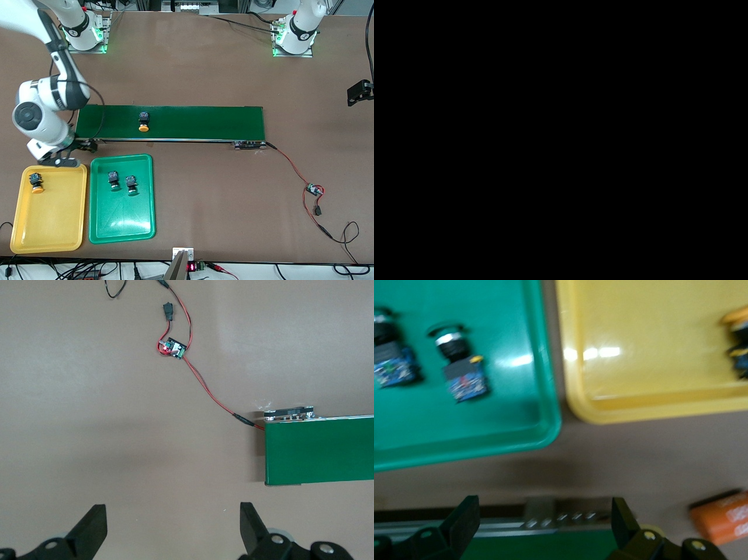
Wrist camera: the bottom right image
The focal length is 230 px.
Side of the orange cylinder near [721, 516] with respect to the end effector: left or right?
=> right
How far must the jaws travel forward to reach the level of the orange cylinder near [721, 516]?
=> 0.093 m
